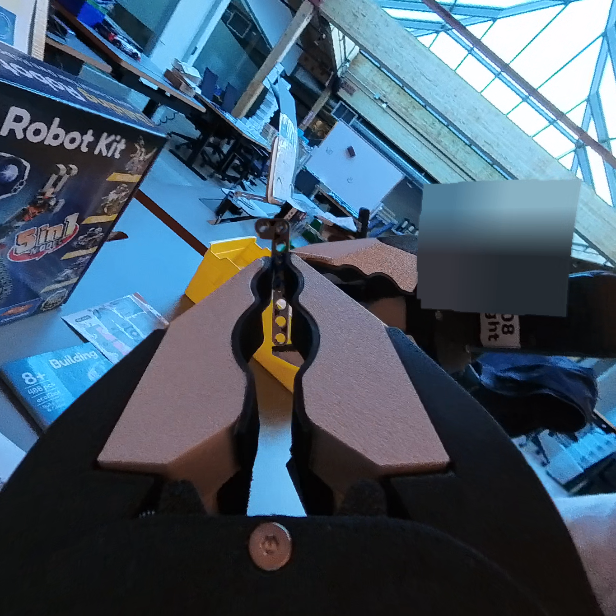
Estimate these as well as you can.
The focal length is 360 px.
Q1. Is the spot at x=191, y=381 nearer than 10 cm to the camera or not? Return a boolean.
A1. True

